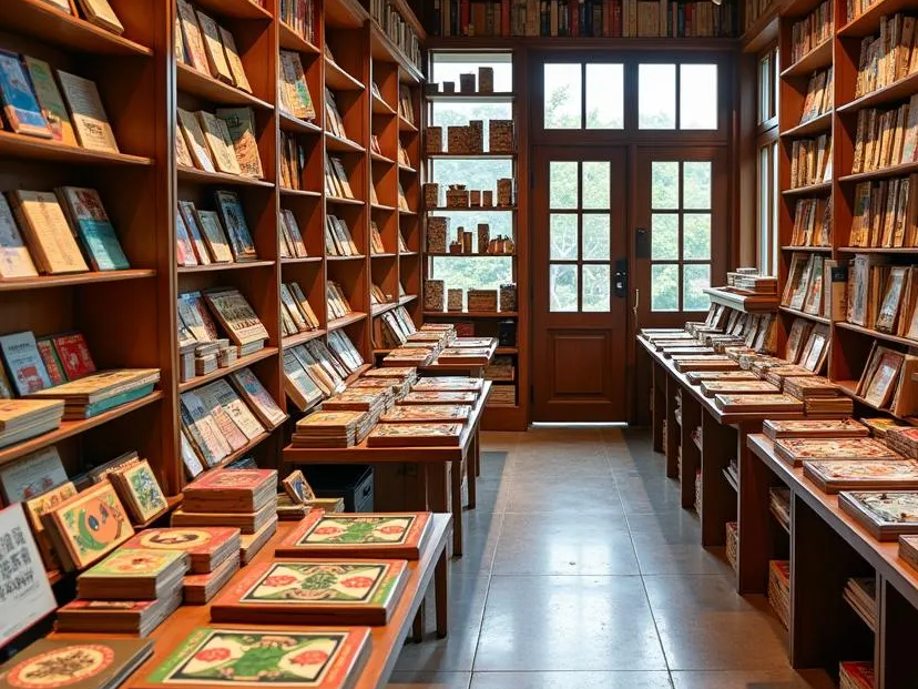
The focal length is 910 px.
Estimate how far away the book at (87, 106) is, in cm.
252.3
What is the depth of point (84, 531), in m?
2.209
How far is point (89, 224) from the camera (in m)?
2.527
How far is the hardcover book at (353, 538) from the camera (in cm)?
231.1
